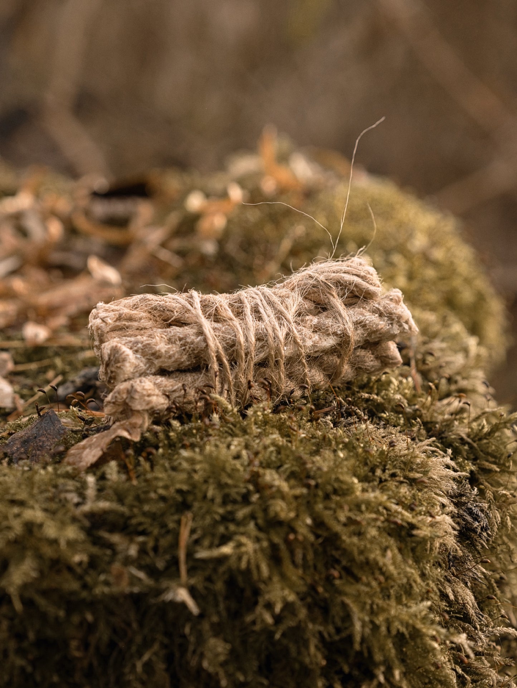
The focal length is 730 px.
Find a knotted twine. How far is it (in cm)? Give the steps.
Pixel: (244, 344)
Edges: (100, 377), (406, 308)
Apparent span = √((406 - 100)² + (377 - 308)²) = 314 px
Real span ≈ 7.6 cm
Distance from the camera = focal length × real span / apparent span = 730 × 7.6 / 314 = 17.7 cm
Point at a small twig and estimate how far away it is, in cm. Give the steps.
Pixel: (183, 545)
Edges: (181, 584), (188, 511)
Apparent span = √((188 - 181)² + (584 - 511)²) = 73 px
Real span ≈ 1.4 cm
Distance from the camera = focal length × real span / apparent span = 730 × 1.4 / 73 = 14.0 cm
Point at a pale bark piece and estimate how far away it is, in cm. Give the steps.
Pixel: (104, 441)
Edges: (65, 463), (146, 418)
Apparent span = √((146 - 65)² + (463 - 418)²) = 93 px
Real span ≈ 2.1 cm
Distance from the camera = focal length × real span / apparent span = 730 × 2.1 / 93 = 16.5 cm
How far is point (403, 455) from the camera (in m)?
0.169
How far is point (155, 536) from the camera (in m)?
0.144
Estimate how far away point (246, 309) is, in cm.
17.6
